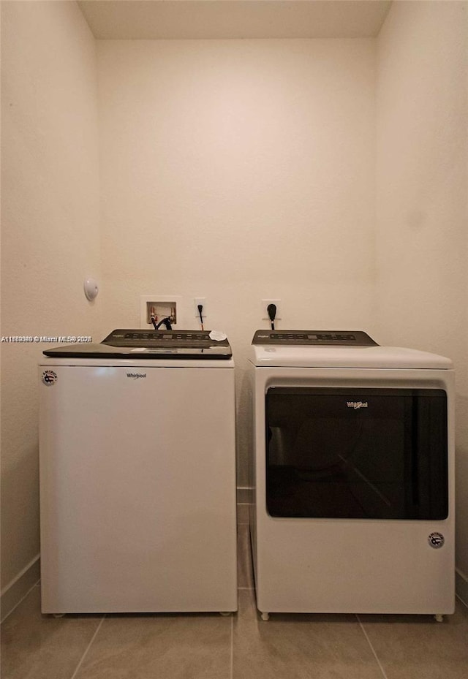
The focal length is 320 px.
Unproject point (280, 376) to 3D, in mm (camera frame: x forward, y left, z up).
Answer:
(946, -137, -110)

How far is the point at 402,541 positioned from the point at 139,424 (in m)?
0.83

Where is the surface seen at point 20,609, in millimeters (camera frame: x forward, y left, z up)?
(1000, 668, -842)

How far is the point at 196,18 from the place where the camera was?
1.50 m

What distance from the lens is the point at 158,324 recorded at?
5.32 ft

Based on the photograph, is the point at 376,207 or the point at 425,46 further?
the point at 376,207

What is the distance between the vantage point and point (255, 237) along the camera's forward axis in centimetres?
162

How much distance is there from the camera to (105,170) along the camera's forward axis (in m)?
1.63

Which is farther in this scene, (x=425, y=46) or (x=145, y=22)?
(x=145, y=22)

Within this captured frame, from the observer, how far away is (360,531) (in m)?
0.93

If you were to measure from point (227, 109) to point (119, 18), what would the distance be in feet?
2.05

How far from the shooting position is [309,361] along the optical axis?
94cm

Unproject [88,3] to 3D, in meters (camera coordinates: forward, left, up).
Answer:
(1.44, 0.66, 1.51)

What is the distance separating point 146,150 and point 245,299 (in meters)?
0.90

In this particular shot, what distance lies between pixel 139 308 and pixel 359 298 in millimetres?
1127

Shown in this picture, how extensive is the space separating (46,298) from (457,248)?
57.0 inches

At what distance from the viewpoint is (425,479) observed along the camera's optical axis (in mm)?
922

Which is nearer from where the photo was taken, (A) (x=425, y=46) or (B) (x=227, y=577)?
(B) (x=227, y=577)

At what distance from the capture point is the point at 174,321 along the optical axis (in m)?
1.63

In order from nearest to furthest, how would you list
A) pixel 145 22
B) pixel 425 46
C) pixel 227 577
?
1. pixel 227 577
2. pixel 425 46
3. pixel 145 22

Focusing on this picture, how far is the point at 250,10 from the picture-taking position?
1461mm

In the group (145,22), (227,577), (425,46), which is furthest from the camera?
(145,22)

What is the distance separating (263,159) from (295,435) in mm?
1364
